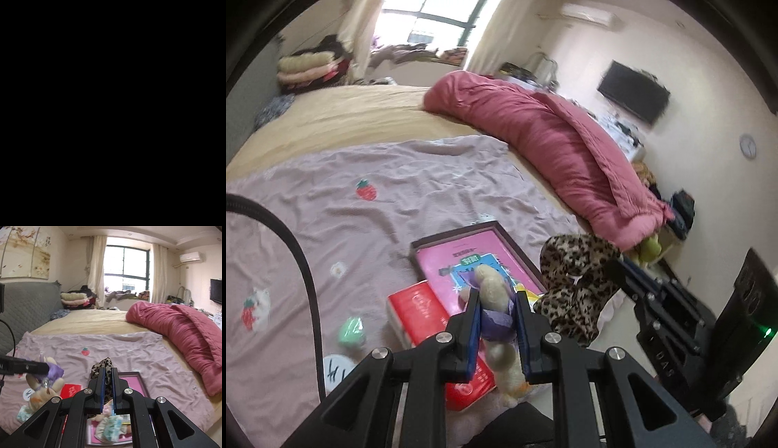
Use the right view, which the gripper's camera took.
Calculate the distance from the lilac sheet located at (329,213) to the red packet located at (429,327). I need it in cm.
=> 36.4 cm
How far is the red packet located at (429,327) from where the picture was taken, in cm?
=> 24.7 cm
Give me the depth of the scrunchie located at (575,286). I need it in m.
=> 0.184 m
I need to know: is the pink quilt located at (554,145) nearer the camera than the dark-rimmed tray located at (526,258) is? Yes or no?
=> no
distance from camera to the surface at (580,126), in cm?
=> 69.5 cm
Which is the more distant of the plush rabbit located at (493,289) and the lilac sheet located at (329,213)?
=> the lilac sheet
